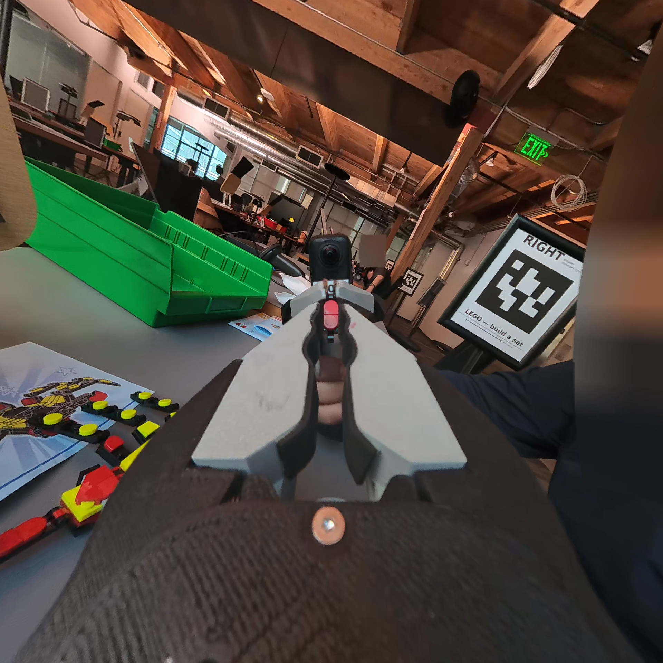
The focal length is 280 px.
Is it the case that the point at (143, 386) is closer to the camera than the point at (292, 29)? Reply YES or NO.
YES
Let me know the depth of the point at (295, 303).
It's about 7.5 inches away.
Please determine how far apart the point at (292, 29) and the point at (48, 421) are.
Roughly 193.2 inches in a straight line.
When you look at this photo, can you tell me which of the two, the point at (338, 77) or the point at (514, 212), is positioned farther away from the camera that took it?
The farther one is the point at (514, 212).
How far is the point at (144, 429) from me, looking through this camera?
Around 6.9 inches.
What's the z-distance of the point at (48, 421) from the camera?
Its depth is about 6.4 inches.
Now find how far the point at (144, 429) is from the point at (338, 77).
It comes to 184.0 inches.
